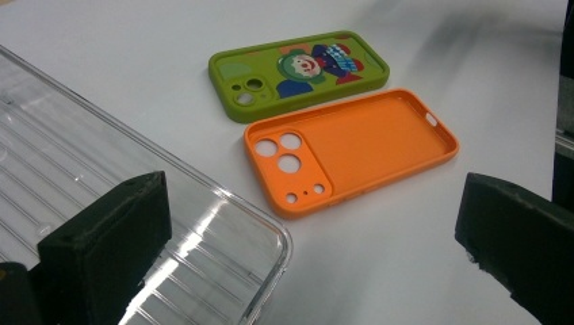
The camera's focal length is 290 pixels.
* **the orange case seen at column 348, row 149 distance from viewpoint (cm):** 21.9
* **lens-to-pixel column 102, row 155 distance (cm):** 19.8
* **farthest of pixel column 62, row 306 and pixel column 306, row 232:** pixel column 306, row 232
